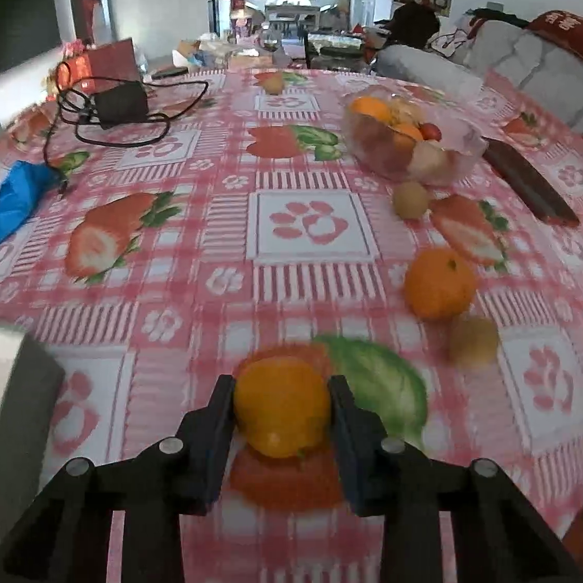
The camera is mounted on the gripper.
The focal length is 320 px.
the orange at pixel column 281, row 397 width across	1.2 in
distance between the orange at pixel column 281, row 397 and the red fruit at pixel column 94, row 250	6.3 in
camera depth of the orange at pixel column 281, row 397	3.8 in
